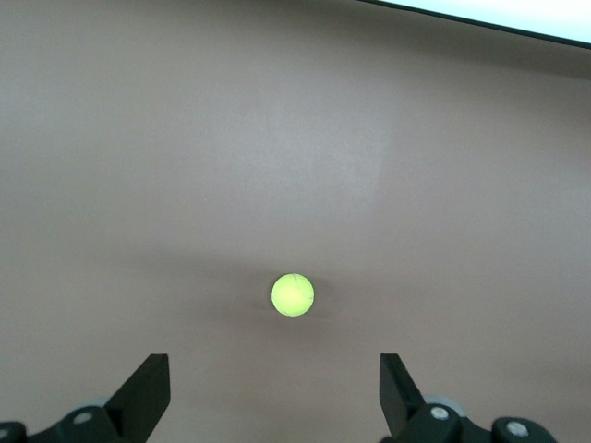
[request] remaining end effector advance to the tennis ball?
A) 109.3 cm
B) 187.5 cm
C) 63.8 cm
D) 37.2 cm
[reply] D
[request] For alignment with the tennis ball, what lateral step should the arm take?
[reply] 0.2 cm right.
